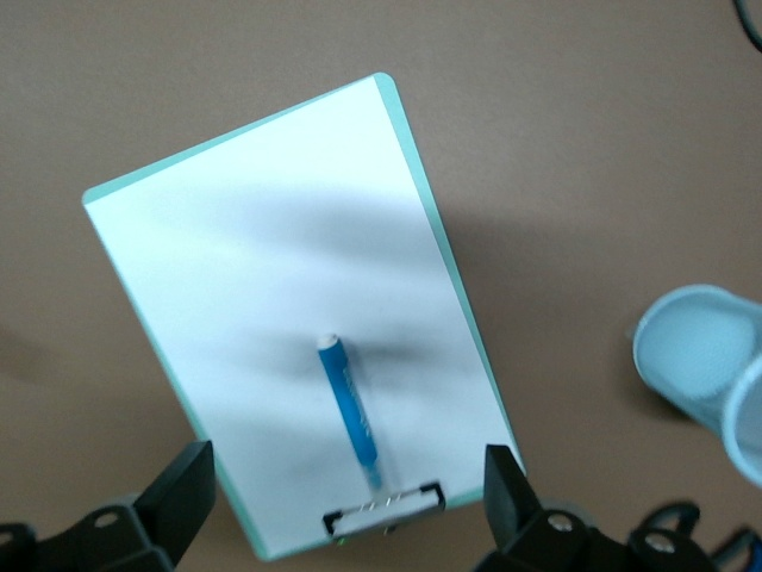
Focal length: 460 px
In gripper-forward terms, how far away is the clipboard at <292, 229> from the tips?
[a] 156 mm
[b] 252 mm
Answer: a
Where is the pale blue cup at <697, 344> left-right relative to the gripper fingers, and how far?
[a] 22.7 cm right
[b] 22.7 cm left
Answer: a
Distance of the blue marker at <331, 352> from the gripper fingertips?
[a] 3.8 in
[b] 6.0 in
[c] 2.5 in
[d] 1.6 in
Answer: b
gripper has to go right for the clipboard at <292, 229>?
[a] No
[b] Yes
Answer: a
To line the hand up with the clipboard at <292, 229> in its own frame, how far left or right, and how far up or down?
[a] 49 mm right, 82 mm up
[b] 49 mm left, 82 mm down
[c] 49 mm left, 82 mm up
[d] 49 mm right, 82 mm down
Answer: c
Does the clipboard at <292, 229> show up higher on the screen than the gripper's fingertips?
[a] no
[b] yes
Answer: b
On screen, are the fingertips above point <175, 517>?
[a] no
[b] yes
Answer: b
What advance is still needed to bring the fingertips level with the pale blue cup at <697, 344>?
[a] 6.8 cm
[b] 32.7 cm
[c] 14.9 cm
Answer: c
